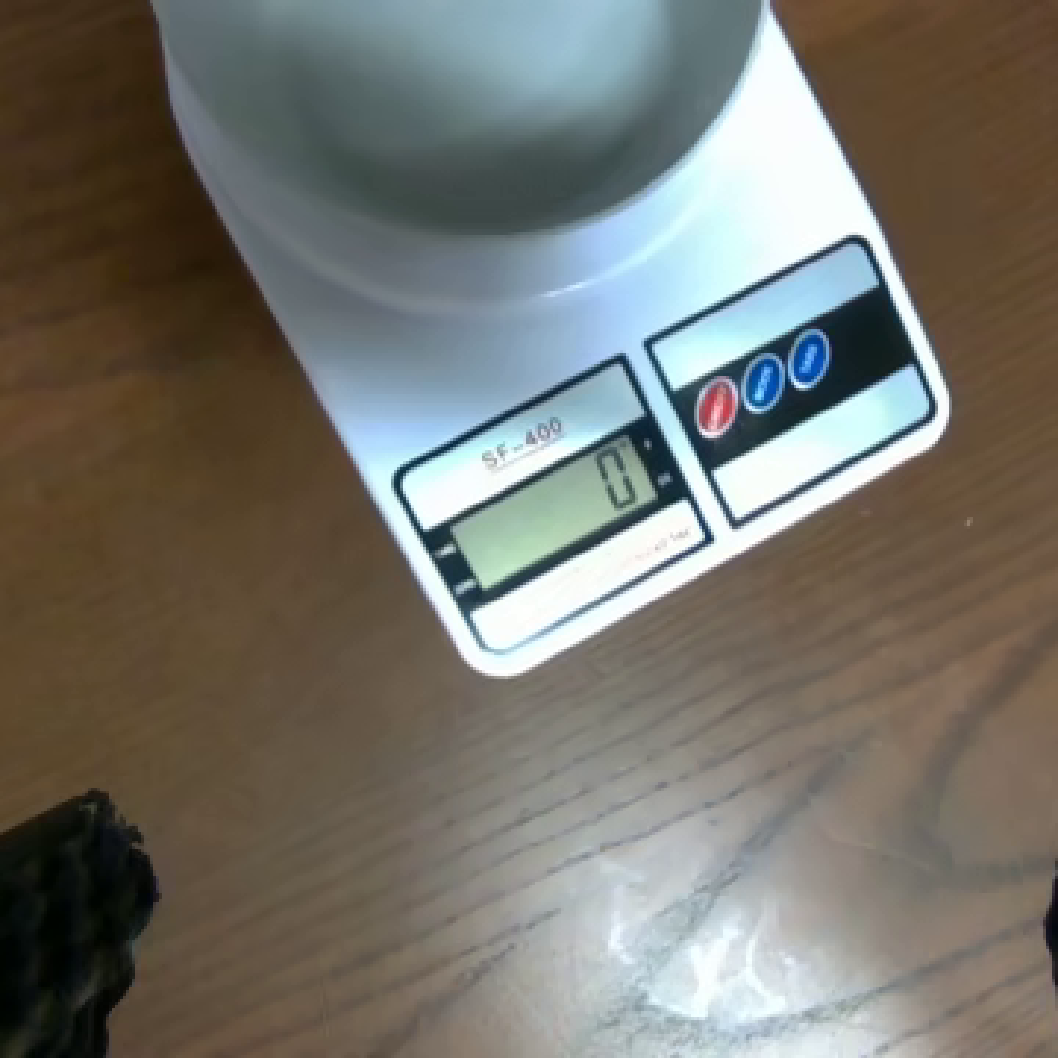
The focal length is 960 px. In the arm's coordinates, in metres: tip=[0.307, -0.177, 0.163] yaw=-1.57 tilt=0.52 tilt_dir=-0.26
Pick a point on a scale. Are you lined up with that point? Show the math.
Scale: pixel (615, 386)
Spot straight below the gripper: (513, 677)
Gap right in the picture: about 0.024 m
Gap up in the picture: about 0.077 m
Picture right, in the arm's axes = (cos(yaw), sin(yaw)) = (cos(-1.57), sin(-1.57)) = (0.001, -1.000)
Picture up, in the arm's axes = (-sin(yaw), cos(yaw)) = (1.000, 0.001)
Move = gap right * picture right + gap up * picture up = 0.024 * (0.001, -1.000) + 0.077 * (1.000, 0.001) = (0.077, -0.024) m
New position = tip + move = (0.307, -0.177) + (0.077, -0.024) = (0.384, -0.201) m
Distance to move = sqrt(0.077^2 + (-0.024)^2) = 0.081 m
Lined up (within 0.02 m)? 0.081 >= 0.02, so no
